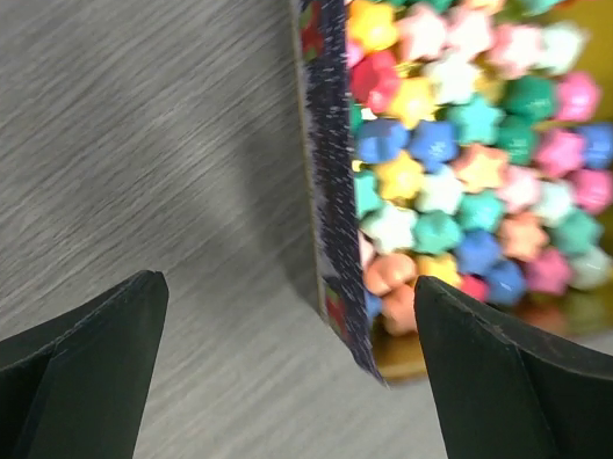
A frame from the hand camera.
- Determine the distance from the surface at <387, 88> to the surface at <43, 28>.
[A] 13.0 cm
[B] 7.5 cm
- [A] 13.0 cm
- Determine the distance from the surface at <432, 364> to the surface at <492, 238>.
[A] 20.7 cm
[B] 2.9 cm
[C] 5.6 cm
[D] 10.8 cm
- [D] 10.8 cm
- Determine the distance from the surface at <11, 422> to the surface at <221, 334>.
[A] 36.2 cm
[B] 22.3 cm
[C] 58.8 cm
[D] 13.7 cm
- [D] 13.7 cm
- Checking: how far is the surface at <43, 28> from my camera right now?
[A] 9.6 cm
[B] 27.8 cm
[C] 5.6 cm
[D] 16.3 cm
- [D] 16.3 cm
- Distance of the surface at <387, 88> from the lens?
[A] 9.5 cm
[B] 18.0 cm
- [B] 18.0 cm
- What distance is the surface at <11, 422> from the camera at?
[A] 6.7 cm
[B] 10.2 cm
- [A] 6.7 cm
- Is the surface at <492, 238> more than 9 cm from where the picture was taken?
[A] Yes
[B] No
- [A] Yes
